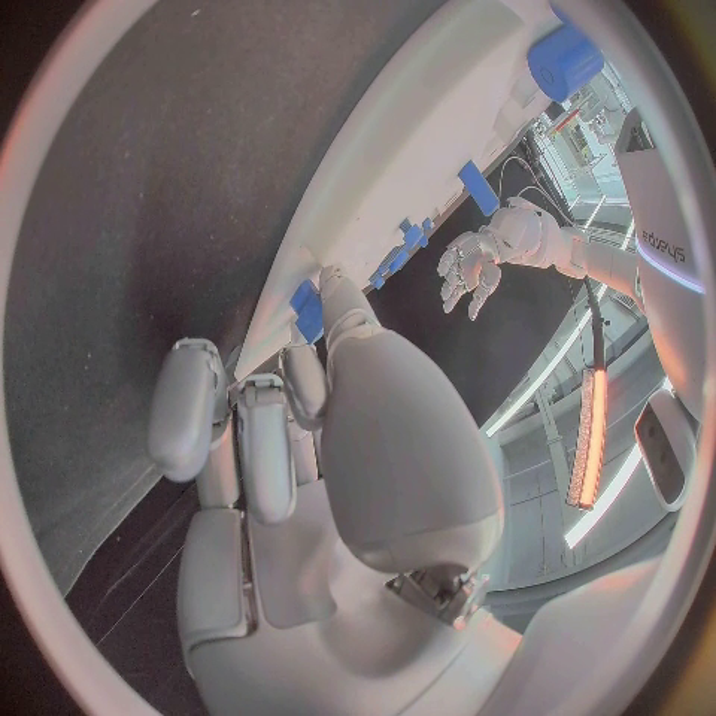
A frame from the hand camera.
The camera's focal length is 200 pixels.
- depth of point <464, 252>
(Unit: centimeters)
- Approximately 33.5 cm.
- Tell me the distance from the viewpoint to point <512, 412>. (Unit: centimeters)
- Around 176.1 cm.
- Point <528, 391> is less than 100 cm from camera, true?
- Nope.
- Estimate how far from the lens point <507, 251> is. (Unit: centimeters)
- 28.7 cm, roughly.
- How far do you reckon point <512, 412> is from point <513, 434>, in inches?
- Looks like 29.6 in.
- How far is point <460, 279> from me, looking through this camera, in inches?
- Looks like 13.7 in.
